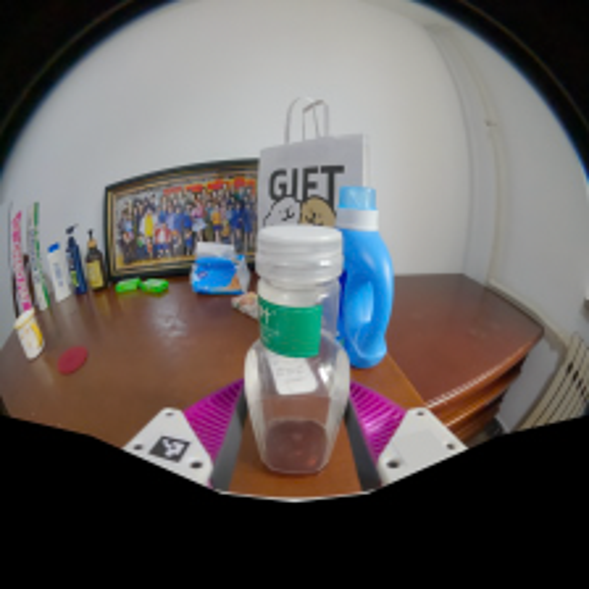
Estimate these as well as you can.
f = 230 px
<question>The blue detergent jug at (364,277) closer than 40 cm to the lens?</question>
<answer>yep</answer>
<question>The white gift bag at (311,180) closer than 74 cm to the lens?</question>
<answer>yep</answer>
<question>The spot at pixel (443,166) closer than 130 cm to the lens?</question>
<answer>yep</answer>
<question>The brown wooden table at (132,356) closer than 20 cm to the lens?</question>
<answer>nope</answer>
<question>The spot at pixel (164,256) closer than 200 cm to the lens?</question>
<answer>yep</answer>
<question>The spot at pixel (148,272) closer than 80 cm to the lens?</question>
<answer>yep</answer>
